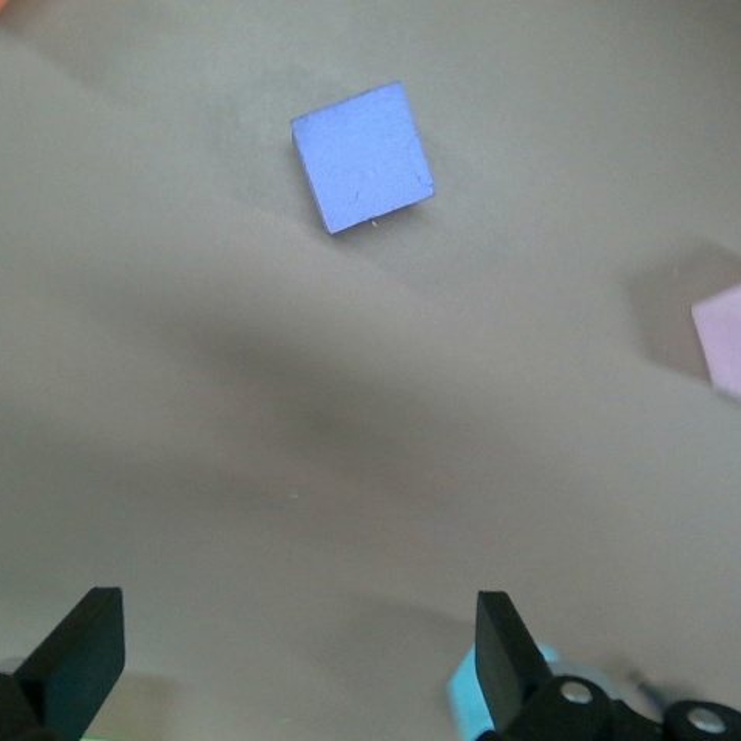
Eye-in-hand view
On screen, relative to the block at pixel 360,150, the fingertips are lower.
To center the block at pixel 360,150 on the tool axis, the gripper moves 20 mm right and 162 mm up.
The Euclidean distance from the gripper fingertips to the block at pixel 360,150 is 220 mm.
